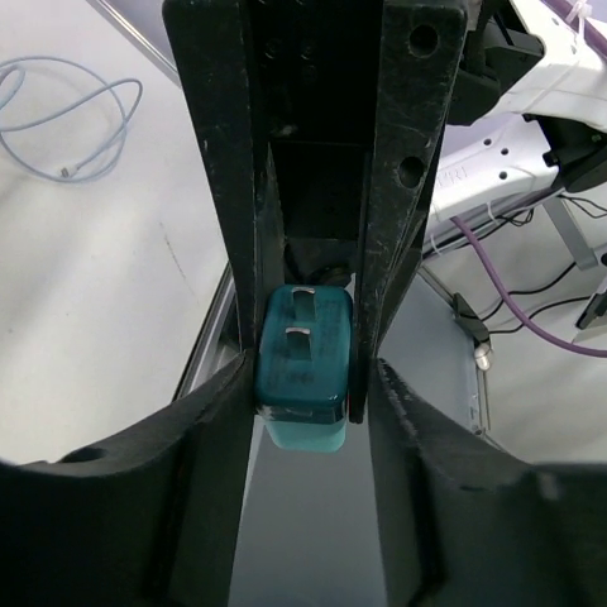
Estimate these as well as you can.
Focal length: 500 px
What's the span of the blue charger block at <301, 373> along its longest direction? I need it in inches. 2.0 inches
Set the gripper width for the blue charger block at <301, 373>: how wide is it? I need it in inches. 1.0 inches
What's the distance to the blue charger block at <301, 373> from the camera position? I need it in inches. 5.5 inches
